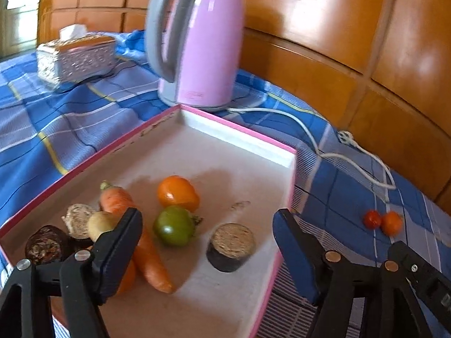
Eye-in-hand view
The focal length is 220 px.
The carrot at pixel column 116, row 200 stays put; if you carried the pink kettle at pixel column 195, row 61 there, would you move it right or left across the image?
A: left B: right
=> A: left
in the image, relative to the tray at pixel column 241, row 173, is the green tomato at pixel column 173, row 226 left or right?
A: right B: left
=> B: left
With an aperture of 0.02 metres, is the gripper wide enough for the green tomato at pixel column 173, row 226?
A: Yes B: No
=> B: No
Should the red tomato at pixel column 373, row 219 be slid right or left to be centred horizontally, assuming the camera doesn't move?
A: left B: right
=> A: left
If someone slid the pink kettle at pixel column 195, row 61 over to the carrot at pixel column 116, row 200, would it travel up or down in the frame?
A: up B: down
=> B: down
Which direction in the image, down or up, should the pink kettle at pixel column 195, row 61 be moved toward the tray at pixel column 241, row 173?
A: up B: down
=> B: down
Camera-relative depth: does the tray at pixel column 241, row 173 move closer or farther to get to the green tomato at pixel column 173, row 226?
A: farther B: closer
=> B: closer
